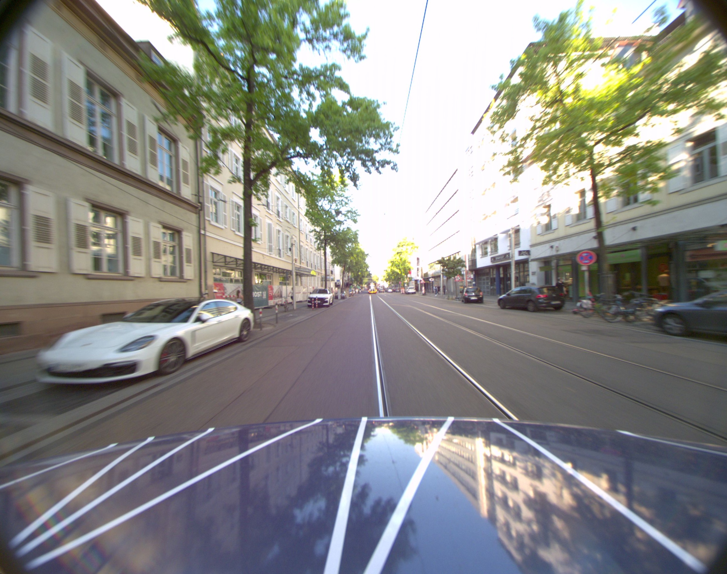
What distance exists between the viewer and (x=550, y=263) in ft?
66.2

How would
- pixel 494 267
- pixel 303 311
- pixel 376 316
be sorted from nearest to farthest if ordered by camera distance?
pixel 376 316 → pixel 303 311 → pixel 494 267

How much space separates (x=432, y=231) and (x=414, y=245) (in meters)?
10.3

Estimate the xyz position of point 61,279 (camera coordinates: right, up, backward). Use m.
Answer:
(-9.17, 0.30, -7.70)

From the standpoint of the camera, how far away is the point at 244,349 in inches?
298

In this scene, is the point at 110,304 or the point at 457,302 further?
the point at 457,302

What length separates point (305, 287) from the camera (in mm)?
32967

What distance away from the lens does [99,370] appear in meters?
4.16

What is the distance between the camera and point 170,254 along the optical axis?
12.6 meters

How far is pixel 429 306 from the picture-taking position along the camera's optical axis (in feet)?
68.8

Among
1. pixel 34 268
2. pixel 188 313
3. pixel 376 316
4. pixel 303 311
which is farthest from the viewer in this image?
pixel 303 311

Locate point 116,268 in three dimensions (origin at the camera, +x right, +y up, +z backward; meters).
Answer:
(-9.39, 0.79, -9.64)

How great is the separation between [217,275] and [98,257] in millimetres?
5472

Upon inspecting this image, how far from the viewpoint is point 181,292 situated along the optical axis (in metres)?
12.6

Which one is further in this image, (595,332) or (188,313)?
(595,332)

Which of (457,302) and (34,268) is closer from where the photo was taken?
(34,268)

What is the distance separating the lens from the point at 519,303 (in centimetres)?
1541

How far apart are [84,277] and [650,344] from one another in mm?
16851

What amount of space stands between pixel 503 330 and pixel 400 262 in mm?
58995

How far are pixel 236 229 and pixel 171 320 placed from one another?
13.1m

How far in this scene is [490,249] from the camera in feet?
94.6

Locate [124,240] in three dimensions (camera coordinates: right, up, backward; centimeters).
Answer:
(-916, 187, -973)

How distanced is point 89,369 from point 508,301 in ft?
59.9
